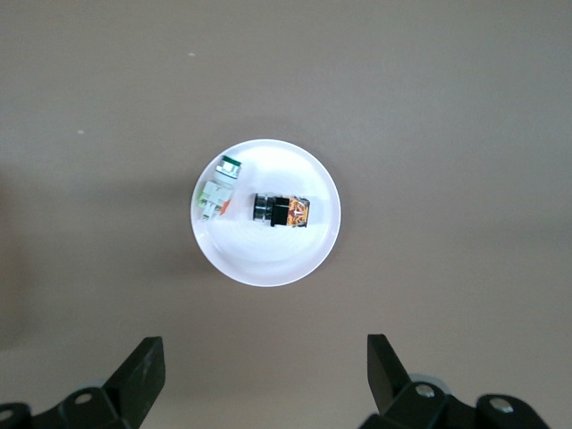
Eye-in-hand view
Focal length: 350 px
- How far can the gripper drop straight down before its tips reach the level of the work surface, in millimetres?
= 287
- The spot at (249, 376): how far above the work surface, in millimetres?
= 0
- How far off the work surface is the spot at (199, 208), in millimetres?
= 19
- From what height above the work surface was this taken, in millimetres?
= 438
